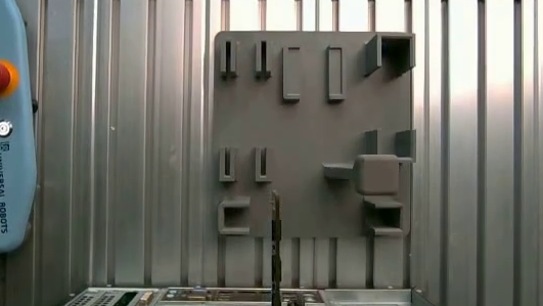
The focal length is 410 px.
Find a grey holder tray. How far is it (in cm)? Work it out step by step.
Pixel: (313, 116)
Opposite edges: (313, 32), (313, 236)
Apparent size = 236 - 32 = 204 px
True size ~ 21.6 cm
Depth = focal length * true size / apparent size = 410 * 21.6 / 204 = 43.4 cm
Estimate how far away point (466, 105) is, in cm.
43.3
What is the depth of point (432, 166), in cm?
43.2
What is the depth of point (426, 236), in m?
0.43
